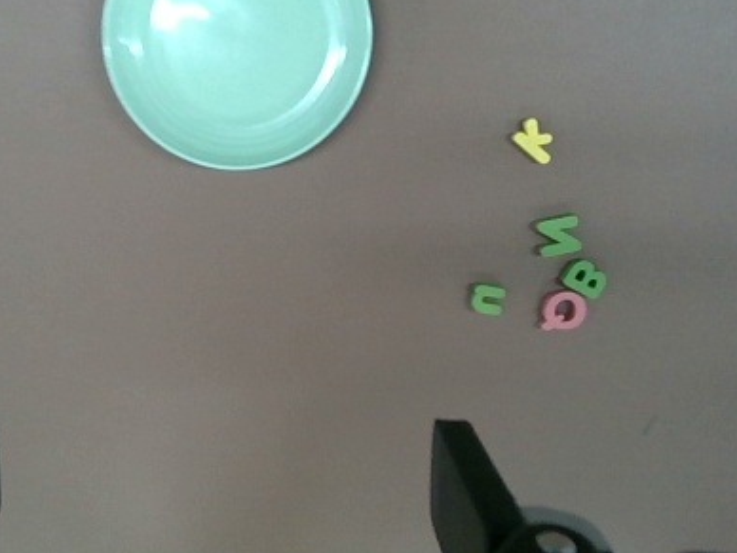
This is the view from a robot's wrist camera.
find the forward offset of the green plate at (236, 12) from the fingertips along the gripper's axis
Around 41.4 cm forward.
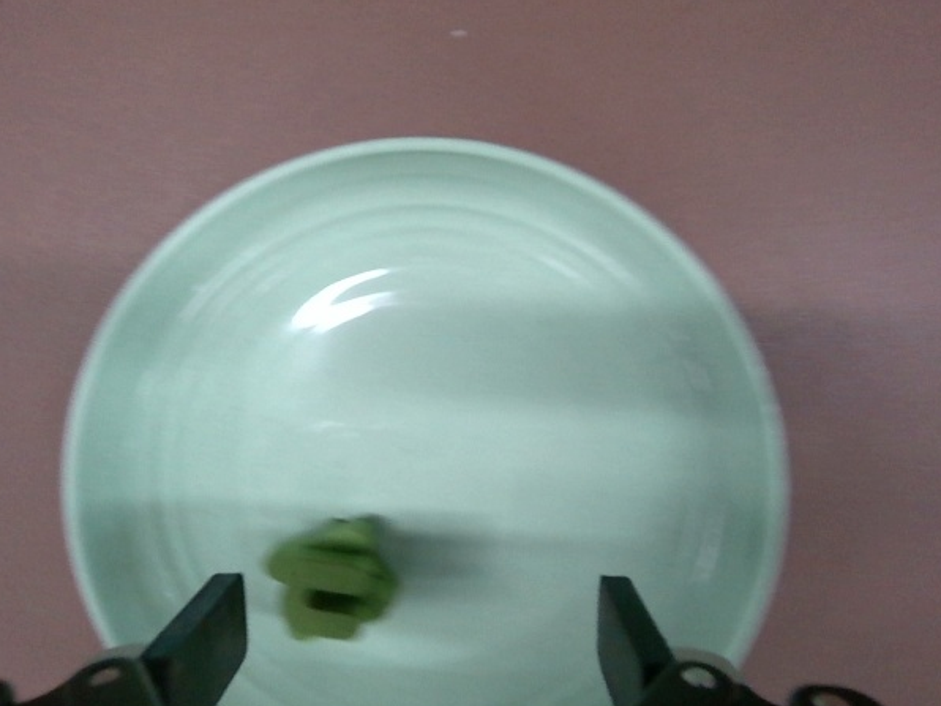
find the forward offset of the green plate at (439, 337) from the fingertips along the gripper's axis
Around 2.8 cm forward.
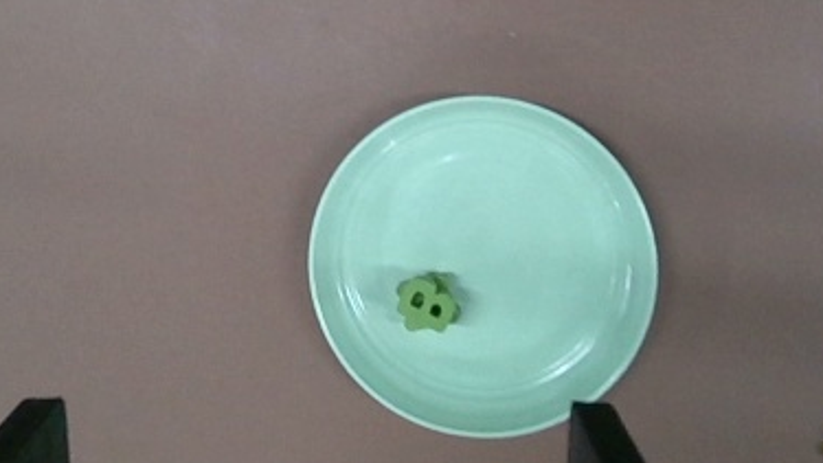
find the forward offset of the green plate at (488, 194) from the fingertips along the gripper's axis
Around 34.5 cm forward.
